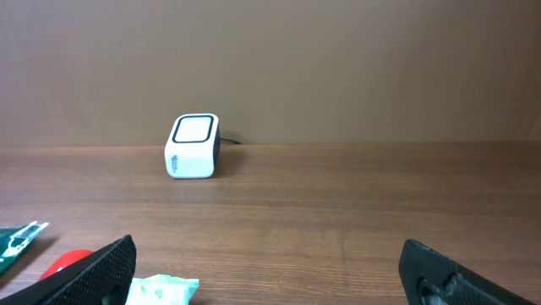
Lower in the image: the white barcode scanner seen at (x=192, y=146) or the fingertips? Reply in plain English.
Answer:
In the image, the fingertips appear lower than the white barcode scanner seen at (x=192, y=146).
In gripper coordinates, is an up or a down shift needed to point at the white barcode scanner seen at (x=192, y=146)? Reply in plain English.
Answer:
In gripper coordinates, pointing straight at the white barcode scanner seen at (x=192, y=146) requires the gripper to move down.
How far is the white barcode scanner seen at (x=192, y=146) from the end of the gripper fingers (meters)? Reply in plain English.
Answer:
The white barcode scanner seen at (x=192, y=146) is 0.423 m away.
